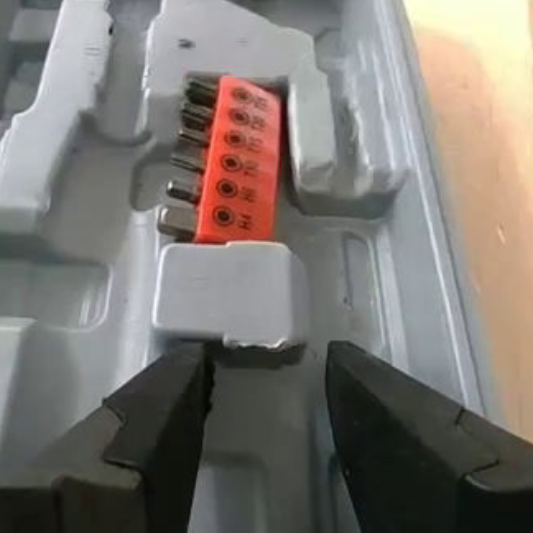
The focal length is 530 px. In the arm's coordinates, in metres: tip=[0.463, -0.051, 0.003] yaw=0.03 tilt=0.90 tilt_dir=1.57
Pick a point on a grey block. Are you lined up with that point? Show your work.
Grey block: pixel (226, 293)
Where the gripper would land, going straight down: (262, 367)
Gap right in the picture ≈ -0.008 m
Gap up in the picture ≈ 0.015 m
Picture right, in the arm's axes = (cos(yaw), sin(yaw)) = (cos(0.03), sin(0.03)) = (1.000, 0.030)
Picture up, in the arm's axes = (-sin(yaw), cos(yaw)) = (-0.030, 1.000)
Move = gap right · picture right + gap up · picture up = -0.008 · (1.000, 0.030) + 0.015 · (-0.030, 1.000) = (-0.008, 0.015) m
Goal = tip + move = (0.463, -0.051) + (-0.008, 0.015) = (0.455, -0.036) m
Length of the move = √((-0.008)² + 0.015²) = 0.017 m
Lined up (within 0.02 m)? 0.017 < 0.02, so yes
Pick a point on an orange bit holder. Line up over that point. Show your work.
Orange bit holder: pixel (234, 135)
Where the gripper would land, going straight down: (262, 367)
Gap right in the picture ≈ -0.005 m
Gap up in the picture ≈ 0.057 m
Picture right, in the arm's axes = (cos(yaw), sin(yaw)) = (cos(0.03), sin(0.03)) = (1.000, 0.030)
Picture up, in the arm's axes = (-sin(yaw), cos(yaw)) = (-0.030, 1.000)
Move = gap right · picture right + gap up · picture up = -0.005 · (1.000, 0.030) + 0.057 · (-0.030, 1.000) = (-0.007, 0.057) m
Goal = tip + move = (0.463, -0.051) + (-0.007, 0.057) = (0.456, 0.006) m
Length of the move = √((-0.007)² + 0.057²) = 0.057 m
Lined up before the move (within 0.02 m)? 0.057 ≥ 0.02, so no
